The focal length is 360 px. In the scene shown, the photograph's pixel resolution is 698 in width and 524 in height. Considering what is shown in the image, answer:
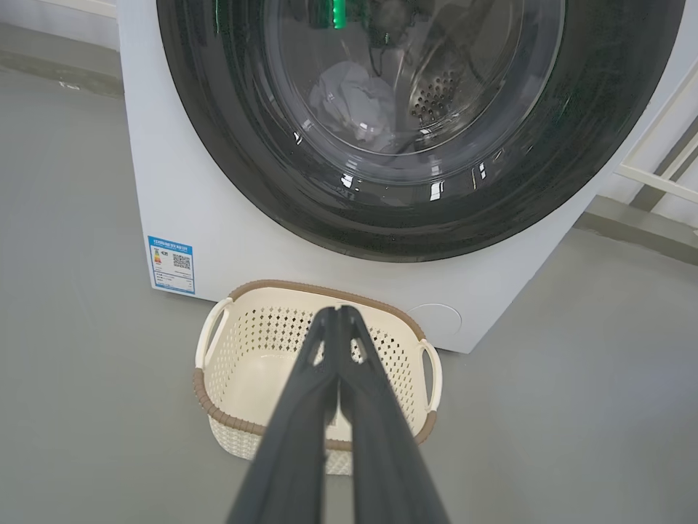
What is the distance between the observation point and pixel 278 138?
39.1 centimetres

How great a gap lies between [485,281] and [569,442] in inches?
12.39

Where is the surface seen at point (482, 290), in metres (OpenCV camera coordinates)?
(0.201, 0.043, 0.540)

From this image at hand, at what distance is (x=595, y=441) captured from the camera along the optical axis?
1.945ft

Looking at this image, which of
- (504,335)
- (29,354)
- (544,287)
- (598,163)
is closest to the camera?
(598,163)

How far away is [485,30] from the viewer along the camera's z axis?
1.158ft

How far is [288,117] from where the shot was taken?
1.300 ft

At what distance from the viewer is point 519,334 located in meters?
0.753

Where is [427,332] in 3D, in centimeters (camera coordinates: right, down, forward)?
(13.4, 12.1, 61.3)

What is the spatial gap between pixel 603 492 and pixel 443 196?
1.683 ft

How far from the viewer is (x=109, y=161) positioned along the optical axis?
821mm

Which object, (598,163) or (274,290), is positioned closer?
(598,163)

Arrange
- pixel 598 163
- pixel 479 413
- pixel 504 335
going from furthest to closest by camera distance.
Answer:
pixel 504 335, pixel 479 413, pixel 598 163

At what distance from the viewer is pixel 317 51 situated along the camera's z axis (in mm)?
381

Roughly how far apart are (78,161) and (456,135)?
33.15 inches

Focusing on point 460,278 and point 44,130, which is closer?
point 460,278

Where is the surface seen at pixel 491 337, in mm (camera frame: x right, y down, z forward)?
(286, 153, 721)

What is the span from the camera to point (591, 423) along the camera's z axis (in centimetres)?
62.2

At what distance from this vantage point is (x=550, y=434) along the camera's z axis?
581mm

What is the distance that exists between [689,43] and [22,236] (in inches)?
37.77

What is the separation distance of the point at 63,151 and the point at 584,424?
1.225 meters

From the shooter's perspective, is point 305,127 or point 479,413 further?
point 479,413

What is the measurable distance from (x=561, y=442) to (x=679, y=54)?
0.554 m
